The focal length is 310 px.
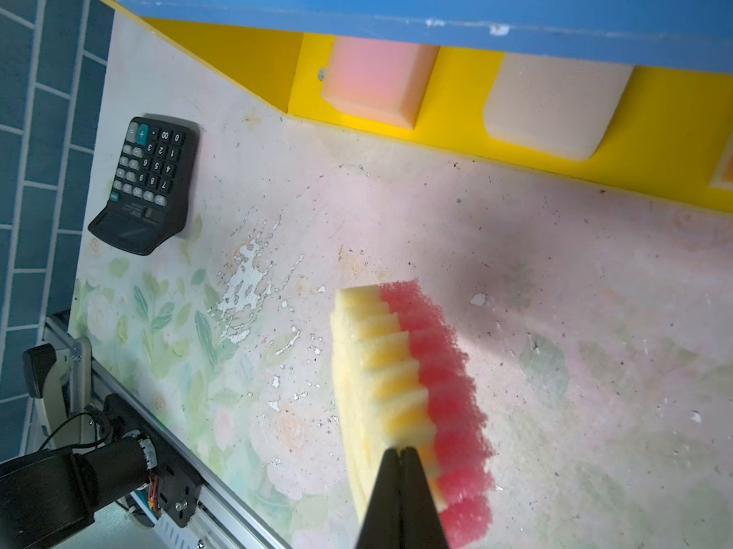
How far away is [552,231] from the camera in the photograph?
20.6 cm

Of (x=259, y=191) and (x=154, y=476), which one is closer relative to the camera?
(x=259, y=191)

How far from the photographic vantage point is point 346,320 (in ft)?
0.400

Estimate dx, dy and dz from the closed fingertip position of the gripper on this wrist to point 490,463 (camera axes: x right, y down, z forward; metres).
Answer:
(0.089, 0.084, 0.136)

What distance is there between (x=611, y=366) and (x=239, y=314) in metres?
0.343

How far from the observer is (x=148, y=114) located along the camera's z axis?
0.421m

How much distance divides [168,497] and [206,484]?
2.38 inches

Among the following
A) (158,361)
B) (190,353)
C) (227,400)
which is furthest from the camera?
(158,361)

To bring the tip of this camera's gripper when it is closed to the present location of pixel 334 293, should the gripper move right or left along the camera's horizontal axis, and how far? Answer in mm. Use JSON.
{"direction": "left", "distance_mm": 37}

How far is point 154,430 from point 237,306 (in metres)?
0.221

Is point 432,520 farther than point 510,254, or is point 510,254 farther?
point 510,254

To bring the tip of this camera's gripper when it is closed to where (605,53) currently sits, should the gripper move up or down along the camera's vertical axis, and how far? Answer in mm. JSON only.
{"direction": "up", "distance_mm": 115}

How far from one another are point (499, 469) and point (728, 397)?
149 mm

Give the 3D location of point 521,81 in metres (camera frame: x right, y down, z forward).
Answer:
(0.092, -0.107, 0.178)

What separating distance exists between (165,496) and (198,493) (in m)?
0.054

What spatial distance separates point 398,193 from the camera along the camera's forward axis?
261 millimetres

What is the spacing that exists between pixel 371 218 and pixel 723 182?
22.2cm

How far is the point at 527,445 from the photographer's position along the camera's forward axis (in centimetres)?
21.5

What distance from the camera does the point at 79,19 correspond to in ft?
1.567

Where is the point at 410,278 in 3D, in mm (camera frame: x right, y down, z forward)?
(39, 4, 257)

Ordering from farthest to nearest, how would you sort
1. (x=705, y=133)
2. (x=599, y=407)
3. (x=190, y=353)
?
(x=190, y=353)
(x=599, y=407)
(x=705, y=133)

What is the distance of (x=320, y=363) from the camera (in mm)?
303

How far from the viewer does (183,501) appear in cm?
38.5

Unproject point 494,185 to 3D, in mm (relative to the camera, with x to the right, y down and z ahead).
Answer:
(96, -62, 224)

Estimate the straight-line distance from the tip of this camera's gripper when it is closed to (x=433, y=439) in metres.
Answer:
0.014

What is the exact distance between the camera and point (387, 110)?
223mm

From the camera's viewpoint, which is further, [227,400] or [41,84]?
[41,84]
